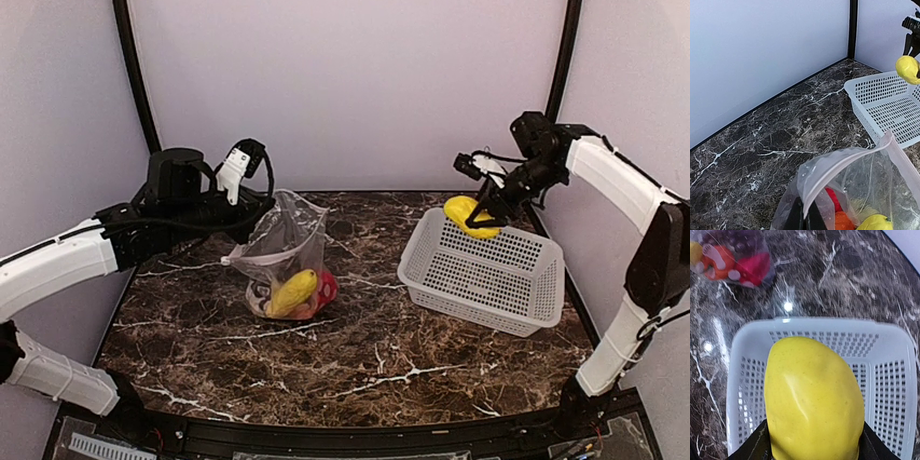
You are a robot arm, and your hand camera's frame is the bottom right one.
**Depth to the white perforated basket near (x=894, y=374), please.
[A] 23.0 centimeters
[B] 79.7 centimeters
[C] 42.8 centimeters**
[A]

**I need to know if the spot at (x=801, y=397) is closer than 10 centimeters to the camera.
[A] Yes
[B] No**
[A]

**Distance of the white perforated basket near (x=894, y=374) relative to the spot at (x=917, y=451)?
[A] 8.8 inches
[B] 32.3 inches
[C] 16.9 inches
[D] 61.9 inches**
[A]

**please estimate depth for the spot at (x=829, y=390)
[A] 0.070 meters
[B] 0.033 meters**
[A]

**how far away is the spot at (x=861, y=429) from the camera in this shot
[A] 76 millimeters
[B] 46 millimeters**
[A]

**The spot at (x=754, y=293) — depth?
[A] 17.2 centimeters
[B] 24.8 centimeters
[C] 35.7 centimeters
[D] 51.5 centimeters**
[C]

